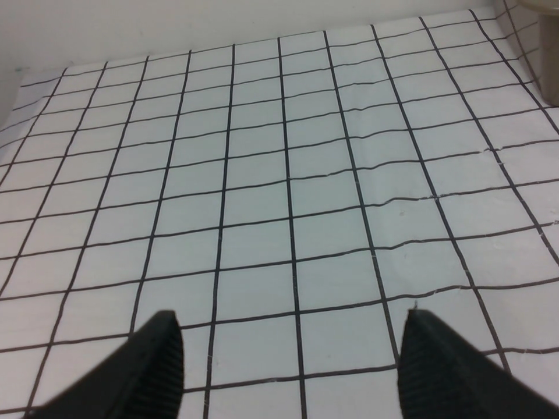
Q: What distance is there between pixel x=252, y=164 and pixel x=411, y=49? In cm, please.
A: Around 21.2 cm, point to point.
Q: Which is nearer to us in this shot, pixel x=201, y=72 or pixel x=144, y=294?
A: Should be pixel x=144, y=294.
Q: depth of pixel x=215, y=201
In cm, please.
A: That's 37.9 cm.
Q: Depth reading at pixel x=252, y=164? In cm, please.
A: The camera is 40.7 cm from pixel x=252, y=164.
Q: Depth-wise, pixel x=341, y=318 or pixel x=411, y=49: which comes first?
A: Pixel x=341, y=318 is closest.
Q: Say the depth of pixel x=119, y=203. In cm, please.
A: Depth: 39.4 cm.
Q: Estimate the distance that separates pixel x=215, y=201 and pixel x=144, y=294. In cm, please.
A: 9.0 cm or so.
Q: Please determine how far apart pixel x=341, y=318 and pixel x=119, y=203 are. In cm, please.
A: Looks like 19.9 cm.
